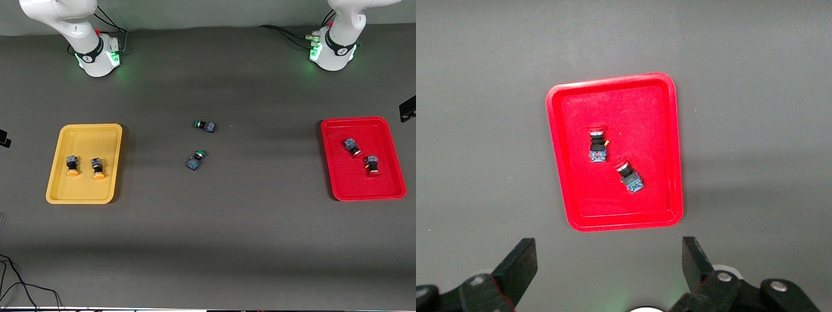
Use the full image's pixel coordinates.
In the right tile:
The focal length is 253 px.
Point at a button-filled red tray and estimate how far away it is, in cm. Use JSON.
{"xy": [591, 188], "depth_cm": 58.9}
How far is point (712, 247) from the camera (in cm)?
60.6
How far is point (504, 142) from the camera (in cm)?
57.6
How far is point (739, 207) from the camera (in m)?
0.576
